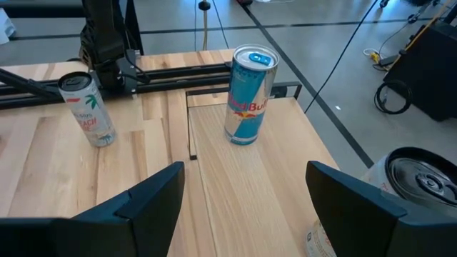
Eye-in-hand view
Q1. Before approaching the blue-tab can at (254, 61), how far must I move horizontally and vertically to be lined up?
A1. In the plane normal to the approach direction, the tool must move to align with the blue-tab can at (254, 61) by 0.8 inches right and 1.4 inches up.

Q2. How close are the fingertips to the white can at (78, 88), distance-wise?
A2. The straight-line distance between the gripper tips and the white can at (78, 88) is 15.4 inches.

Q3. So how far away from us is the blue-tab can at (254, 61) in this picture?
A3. The distance from the camera to the blue-tab can at (254, 61) comes out to 10.3 inches.

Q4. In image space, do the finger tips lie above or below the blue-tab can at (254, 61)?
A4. The finger tips appear below the blue-tab can at (254, 61) in the picture.

